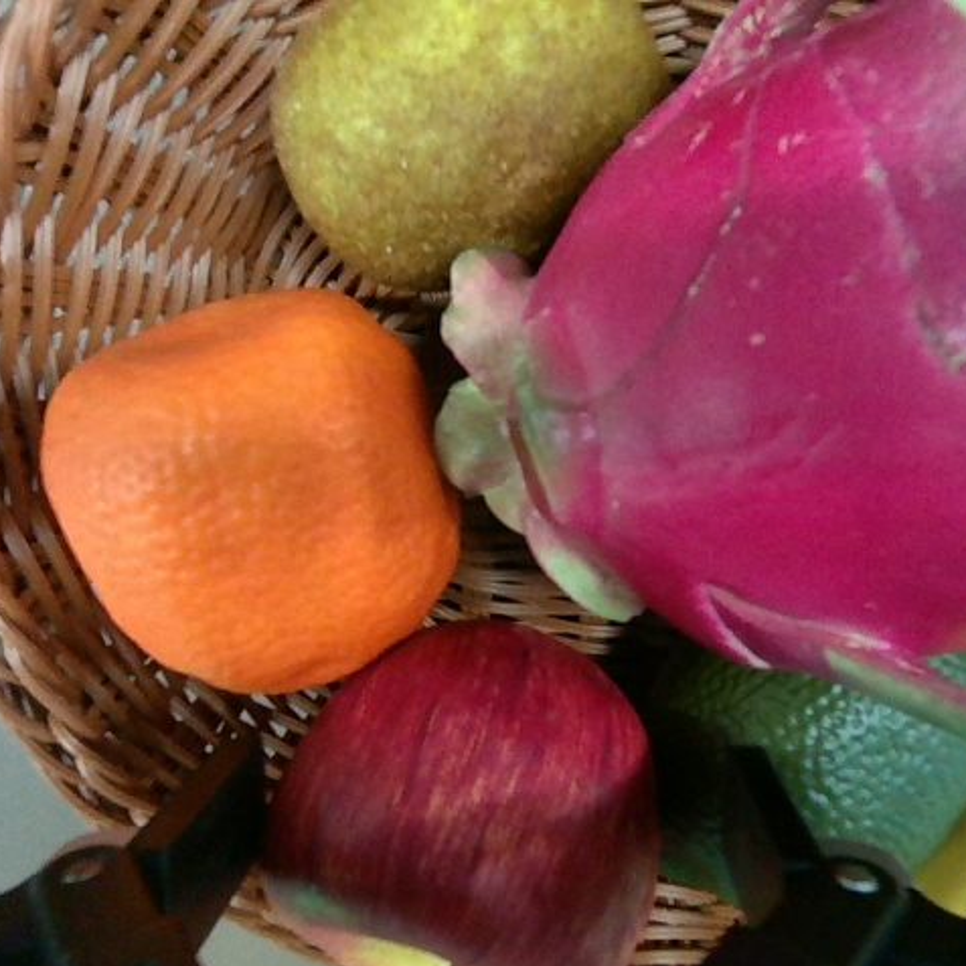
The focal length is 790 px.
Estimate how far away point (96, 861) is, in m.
0.106
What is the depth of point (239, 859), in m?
0.139
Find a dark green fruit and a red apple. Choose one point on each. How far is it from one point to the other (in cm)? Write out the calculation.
Dark green fruit: at (841, 760), depth ≈ 14.4 cm
Red apple: at (468, 800), depth ≈ 12.2 cm
Gap across the image ≈ 6.7 cm
Depth gap = 14.4 - 12.2 = 2.2 cm
Total distance = √(gap across the image² + depth gap²) = √(6.7² + 2.2²) = 7.1 cm
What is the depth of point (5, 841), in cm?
23.7
